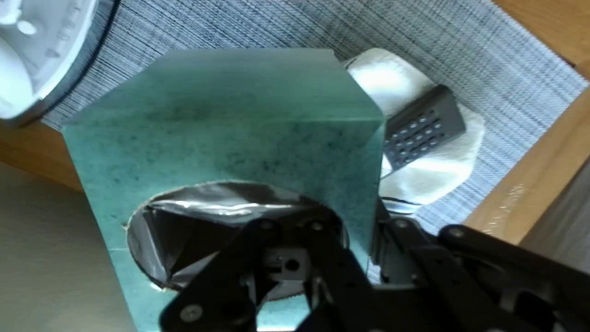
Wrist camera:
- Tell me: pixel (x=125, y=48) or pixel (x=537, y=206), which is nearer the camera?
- pixel (x=125, y=48)
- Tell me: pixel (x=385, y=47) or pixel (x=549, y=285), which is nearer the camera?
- pixel (x=549, y=285)
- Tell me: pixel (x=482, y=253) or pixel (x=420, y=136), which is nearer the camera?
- pixel (x=482, y=253)
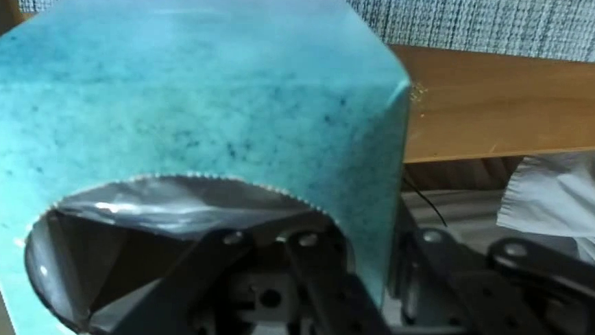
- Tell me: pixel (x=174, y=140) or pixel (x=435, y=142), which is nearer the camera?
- pixel (x=174, y=140)
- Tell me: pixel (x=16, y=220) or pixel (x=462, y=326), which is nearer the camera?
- pixel (x=462, y=326)
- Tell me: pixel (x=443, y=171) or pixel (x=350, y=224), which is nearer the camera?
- pixel (x=350, y=224)
